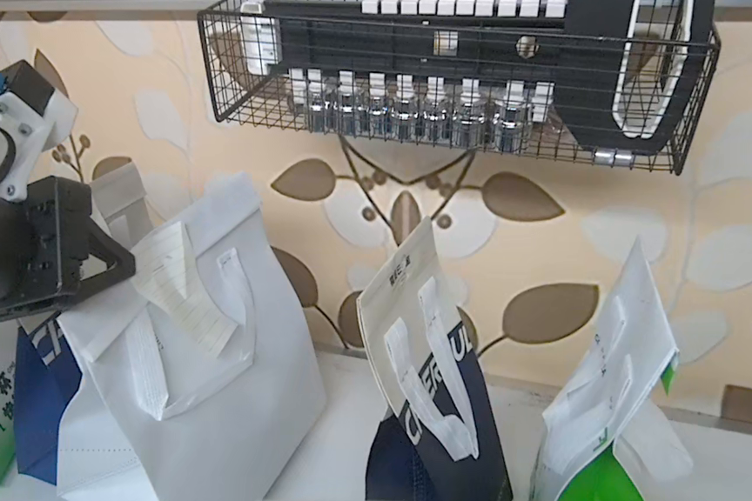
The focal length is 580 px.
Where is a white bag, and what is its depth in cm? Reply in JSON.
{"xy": [183, 424], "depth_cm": 47.9}
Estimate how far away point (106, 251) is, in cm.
43.0
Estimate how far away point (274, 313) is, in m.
0.579
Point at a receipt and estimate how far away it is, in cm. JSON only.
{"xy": [165, 265], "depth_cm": 47.9}
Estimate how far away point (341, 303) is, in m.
0.763
